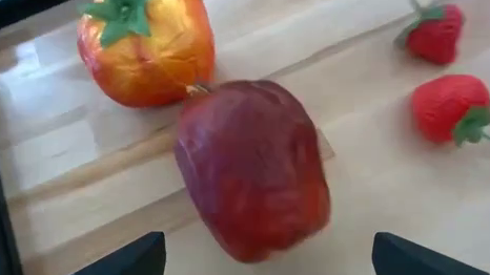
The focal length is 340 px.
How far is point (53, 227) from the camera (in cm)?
20.7
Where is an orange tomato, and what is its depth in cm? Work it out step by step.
Position in the image: (145, 47)
Edge pixels: (79, 51), (213, 51)
Size in the image = 213 − 79 = 134 px
Real size ≈ 7.7 cm
Depth = focal length × real size / size in the image = 340 × 7.7 / 134 = 19.5 cm
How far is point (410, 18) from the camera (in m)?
0.231
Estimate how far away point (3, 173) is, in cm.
22.1
